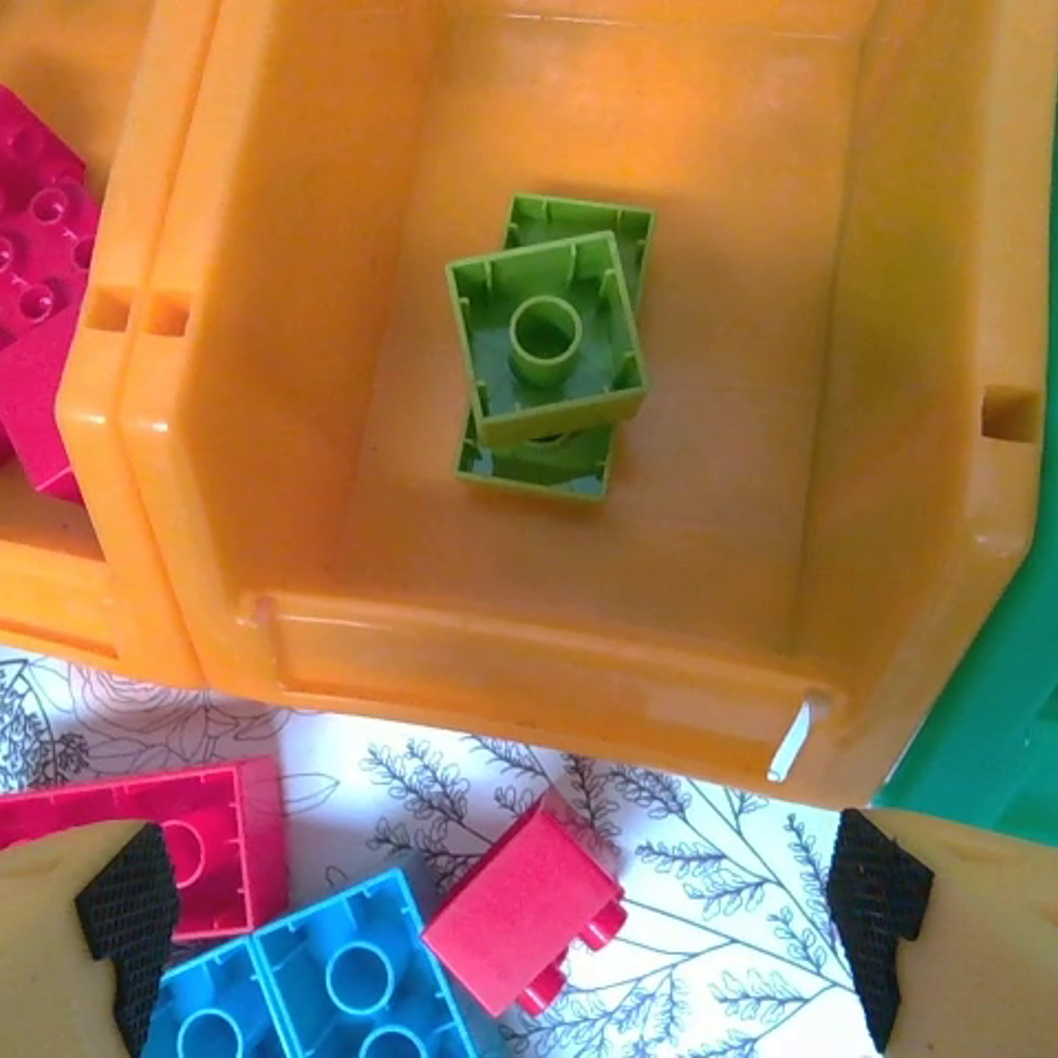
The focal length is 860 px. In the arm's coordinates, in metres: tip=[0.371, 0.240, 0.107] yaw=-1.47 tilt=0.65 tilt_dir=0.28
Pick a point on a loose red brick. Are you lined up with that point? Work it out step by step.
Loose red brick: pixel (530, 904)
Spot straight below the gripper: (556, 783)
Gap right in the picture ≈ -0.003 m
Gap up in the picture ≈ -0.018 m
Picture right, in the arm's axes = (cos(yaw), sin(yaw)) = (cos(-1.47), sin(-1.47)) = (0.101, -0.995)
Picture up, in the arm's axes = (-sin(yaw), cos(yaw)) = (0.995, 0.101)
Move = gap right × picture right + gap up × picture up = -0.003 × (0.101, -0.995) + (-0.018) × (0.995, 0.101) = (-0.018, 0.001) m
Goal = tip + move = (0.371, 0.240) + (-0.018, 0.001) = (0.353, 0.241) m
Distance to move = √((-0.018)² + 0.001²) = 0.018 m
Lined up (within 0.02 m)? 0.018 < 0.02, so yes
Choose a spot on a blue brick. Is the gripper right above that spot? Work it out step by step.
Blue brick: pixel (309, 981)
Spot straight below the gripper: (556, 783)
Gap right in the picture ≈ -0.047 m
Gap up in the picture ≈ -0.035 m
Picture right, in the arm's axes = (cos(yaw), sin(yaw)) = (cos(-1.47), sin(-1.47)) = (0.101, -0.995)
Picture up, in the arm's axes = (-sin(yaw), cos(yaw)) = (0.995, 0.101)
Move = gap right × picture right + gap up × picture up = -0.047 × (0.101, -0.995) + (-0.035) × (0.995, 0.101) = (-0.040, 0.043) m
Goal = tip + move = (0.371, 0.240) + (-0.040, 0.043) = (0.331, 0.283) m
Distance to move = √((-0.040)² + 0.043²) = 0.059 m
Lined up (within 0.02 m)? 0.059 ≥ 0.02, so no
